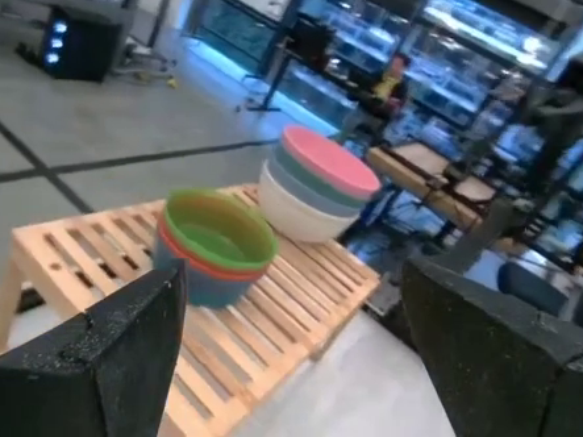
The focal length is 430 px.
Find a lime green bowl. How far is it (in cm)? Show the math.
Pixel: (219, 228)
Edge pixels: (165, 209), (275, 251)
Apparent size = sqrt((275 - 165)**2 + (251 - 209)**2) = 118 px
Physical size ~ 11.4 cm
Depth = focal length * physical size / apparent size = 430 * 11.4 / 118 = 41.5 cm
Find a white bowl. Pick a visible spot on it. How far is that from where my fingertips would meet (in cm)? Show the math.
Where the fingertips would meet: pixel (296, 279), depth ~ 11.0 cm
White bowl: pixel (300, 221), depth ~ 55.7 cm
Ahead = object depth - fingertip depth = 55.7 - 11.0 = 44.7 cm
Right of the fingertips ~ 4.7 cm
Down from the fingertips ~ 0.3 cm
Total distance = sqrt(ahead**2 + right**2 + down**2) = sqrt(44.7**2 + 4.7**2 + 0.3**2) = 44.9 cm
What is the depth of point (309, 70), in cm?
483.1
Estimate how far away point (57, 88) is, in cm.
331.9
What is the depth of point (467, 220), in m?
1.939
